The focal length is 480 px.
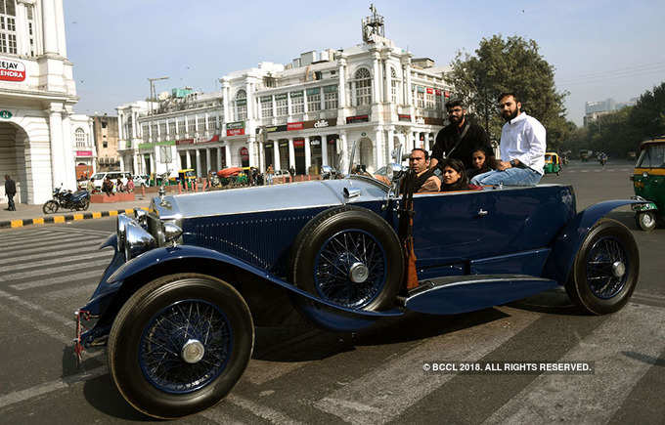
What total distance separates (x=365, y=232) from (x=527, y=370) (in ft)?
4.74

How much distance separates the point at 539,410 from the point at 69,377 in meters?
3.16

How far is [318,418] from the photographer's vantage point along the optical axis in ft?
8.79

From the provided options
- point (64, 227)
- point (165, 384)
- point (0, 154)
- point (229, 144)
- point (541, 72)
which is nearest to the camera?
point (165, 384)

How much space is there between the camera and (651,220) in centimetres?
916

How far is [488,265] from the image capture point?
13.6ft

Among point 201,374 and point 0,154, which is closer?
point 201,374

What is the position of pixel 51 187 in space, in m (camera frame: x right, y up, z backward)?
(-15.30, 1.38, -26.09)

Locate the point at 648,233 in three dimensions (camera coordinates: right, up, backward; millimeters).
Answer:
(5877, -381, -8906)

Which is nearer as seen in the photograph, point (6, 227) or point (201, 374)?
point (201, 374)

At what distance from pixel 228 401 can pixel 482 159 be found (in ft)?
11.5

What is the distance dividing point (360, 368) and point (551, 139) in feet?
197

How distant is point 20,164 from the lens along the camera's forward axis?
26.0 meters

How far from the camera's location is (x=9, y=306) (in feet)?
18.2

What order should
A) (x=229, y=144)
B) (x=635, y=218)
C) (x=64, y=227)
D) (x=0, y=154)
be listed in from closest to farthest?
(x=635, y=218), (x=64, y=227), (x=0, y=154), (x=229, y=144)

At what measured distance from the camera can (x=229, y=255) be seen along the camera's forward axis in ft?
10.6

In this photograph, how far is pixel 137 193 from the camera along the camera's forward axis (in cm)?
3306

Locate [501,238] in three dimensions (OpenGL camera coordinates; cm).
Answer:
(148, -23, -420)

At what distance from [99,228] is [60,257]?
5.89 meters

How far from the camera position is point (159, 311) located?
275cm

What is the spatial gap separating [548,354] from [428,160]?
2101 millimetres

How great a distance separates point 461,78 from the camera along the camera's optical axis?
5159 centimetres

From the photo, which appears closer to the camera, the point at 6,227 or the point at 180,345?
the point at 180,345
